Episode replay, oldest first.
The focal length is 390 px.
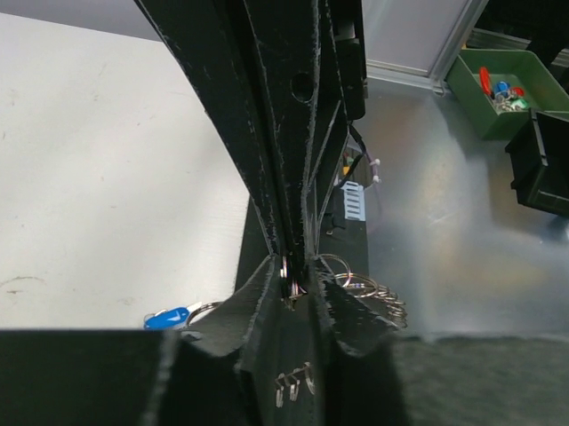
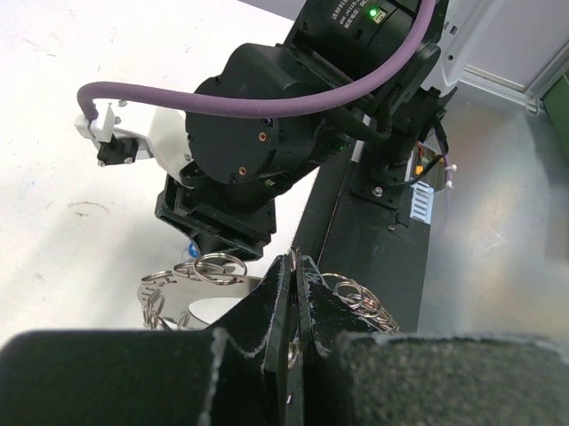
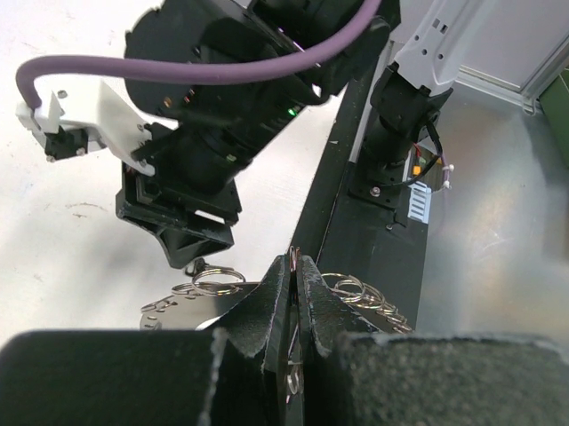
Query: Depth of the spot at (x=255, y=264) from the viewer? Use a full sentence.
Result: By my estimate, the spot at (x=255, y=264) is 0.434 meters from the camera.
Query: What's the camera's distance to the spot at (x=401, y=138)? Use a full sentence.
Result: The spot at (x=401, y=138) has a depth from the camera of 0.500 meters.
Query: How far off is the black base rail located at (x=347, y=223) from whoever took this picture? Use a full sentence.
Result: Along the camera's viewing axis, the black base rail located at (x=347, y=223) is 0.486 meters out.
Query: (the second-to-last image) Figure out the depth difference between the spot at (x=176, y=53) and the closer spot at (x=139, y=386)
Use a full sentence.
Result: How much farther the spot at (x=176, y=53) is than the spot at (x=139, y=386) from the camera: 0.566 meters.
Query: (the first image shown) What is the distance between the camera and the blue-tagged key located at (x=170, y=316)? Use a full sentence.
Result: Relative to the camera, the blue-tagged key located at (x=170, y=316) sits at a depth of 0.414 meters.
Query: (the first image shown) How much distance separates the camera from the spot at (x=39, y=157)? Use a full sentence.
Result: The z-distance from the camera to the spot at (x=39, y=157) is 0.521 meters.
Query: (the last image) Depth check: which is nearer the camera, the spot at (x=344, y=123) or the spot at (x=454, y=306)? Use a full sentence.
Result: Comparing the spot at (x=344, y=123) with the spot at (x=454, y=306), the nearer to the camera is the spot at (x=454, y=306).
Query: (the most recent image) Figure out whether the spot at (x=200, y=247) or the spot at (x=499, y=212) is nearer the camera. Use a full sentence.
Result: Between the spot at (x=499, y=212) and the spot at (x=200, y=247), the lens is nearest to the spot at (x=200, y=247).
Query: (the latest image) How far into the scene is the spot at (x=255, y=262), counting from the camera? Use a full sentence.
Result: The camera sees the spot at (x=255, y=262) at a depth of 0.436 meters.
